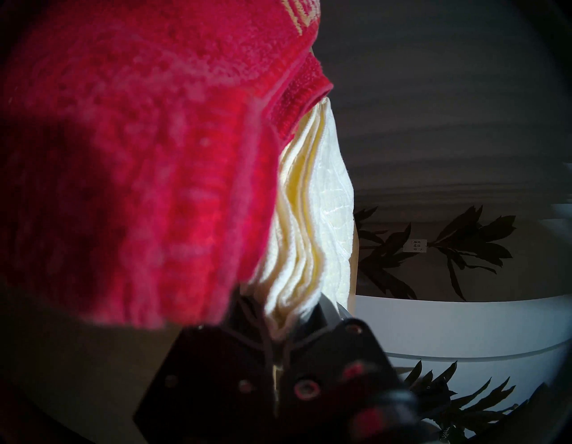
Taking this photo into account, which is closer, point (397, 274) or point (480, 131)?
point (480, 131)

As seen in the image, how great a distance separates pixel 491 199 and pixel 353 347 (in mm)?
1553

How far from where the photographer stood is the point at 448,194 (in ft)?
3.709

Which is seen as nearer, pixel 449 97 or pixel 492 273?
pixel 449 97

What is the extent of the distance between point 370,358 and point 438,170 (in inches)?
49.53

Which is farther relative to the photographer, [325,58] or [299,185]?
[325,58]

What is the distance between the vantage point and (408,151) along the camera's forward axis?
0.971 meters

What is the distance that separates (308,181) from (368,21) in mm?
837

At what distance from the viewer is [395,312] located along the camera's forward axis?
78.5cm

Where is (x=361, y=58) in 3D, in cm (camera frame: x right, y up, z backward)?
(28.4, 57.9, -70.2)

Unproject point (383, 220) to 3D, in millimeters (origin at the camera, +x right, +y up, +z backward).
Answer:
(689, 1, -1449)

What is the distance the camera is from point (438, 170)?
39.82 inches

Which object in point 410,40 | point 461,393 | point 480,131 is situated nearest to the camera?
point 410,40

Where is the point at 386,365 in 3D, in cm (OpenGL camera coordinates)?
(3.2, -4.4, -6.0)

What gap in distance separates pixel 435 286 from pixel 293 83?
1.441 m

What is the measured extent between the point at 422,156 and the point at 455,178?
0.831 ft

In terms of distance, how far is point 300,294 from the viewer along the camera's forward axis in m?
0.095

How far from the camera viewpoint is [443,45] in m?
0.568

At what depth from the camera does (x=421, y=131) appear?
2.854 ft

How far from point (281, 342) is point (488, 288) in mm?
1537

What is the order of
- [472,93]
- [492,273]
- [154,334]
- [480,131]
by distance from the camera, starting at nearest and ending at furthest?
[154,334] < [472,93] < [480,131] < [492,273]

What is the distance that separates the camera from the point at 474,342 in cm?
62.8

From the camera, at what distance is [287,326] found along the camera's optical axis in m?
0.088
